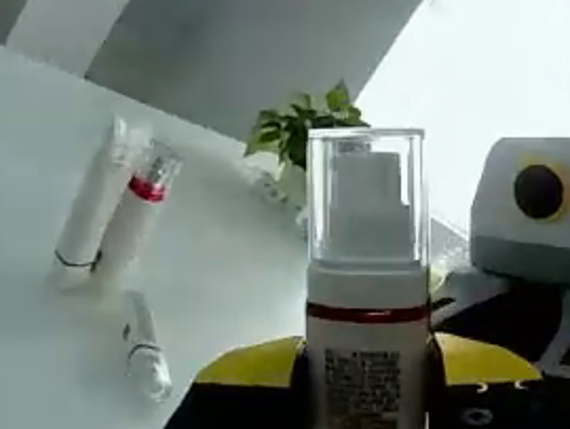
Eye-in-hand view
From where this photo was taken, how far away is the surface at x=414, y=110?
252.7 cm
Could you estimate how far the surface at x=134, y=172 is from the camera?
40.3 cm
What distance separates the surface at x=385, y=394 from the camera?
9.9 cm
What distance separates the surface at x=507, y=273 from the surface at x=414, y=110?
252.9 cm
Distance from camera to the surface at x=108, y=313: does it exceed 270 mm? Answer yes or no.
yes
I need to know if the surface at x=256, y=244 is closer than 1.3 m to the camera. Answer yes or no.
yes
